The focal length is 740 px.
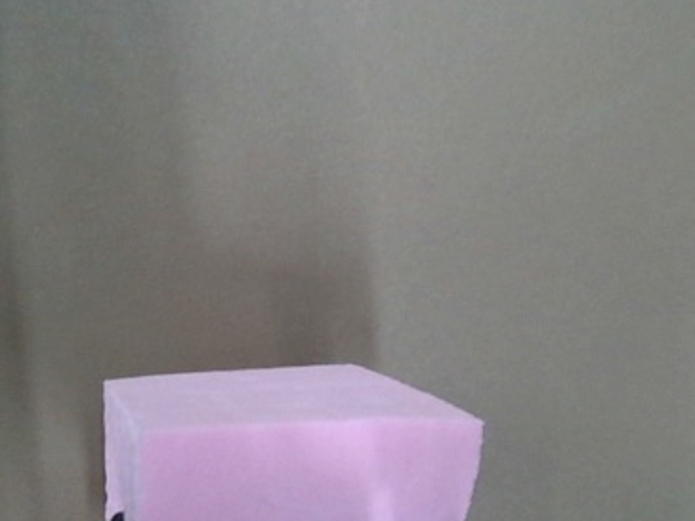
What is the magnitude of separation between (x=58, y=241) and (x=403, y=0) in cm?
11.3

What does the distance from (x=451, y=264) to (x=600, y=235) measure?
0.150ft

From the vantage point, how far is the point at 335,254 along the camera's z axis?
0.670ft

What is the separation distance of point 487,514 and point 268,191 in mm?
114

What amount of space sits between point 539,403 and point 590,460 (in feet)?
0.082

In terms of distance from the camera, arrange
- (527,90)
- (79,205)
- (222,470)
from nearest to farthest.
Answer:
1. (222,470)
2. (79,205)
3. (527,90)

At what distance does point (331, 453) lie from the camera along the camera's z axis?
0.125m

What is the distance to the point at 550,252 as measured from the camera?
216mm

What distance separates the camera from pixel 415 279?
0.209m

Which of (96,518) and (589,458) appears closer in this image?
(96,518)

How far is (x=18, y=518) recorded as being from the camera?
0.192 m

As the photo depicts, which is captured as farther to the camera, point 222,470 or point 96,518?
point 96,518

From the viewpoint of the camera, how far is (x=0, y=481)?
0.626 feet

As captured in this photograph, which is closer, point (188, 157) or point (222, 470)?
point (222, 470)

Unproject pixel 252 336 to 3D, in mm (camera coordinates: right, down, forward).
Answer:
(-26, 21, 201)

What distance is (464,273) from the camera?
21.1cm

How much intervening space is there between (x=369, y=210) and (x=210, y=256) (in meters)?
0.045

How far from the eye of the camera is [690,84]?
22.1 centimetres

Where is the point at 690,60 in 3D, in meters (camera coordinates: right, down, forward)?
(0.100, -0.058, 0.221)

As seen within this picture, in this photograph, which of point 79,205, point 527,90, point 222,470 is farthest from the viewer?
point 527,90

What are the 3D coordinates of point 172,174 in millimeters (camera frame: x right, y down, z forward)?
(-46, -23, 196)

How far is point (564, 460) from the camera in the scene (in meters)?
0.219

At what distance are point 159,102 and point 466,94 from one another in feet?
0.275
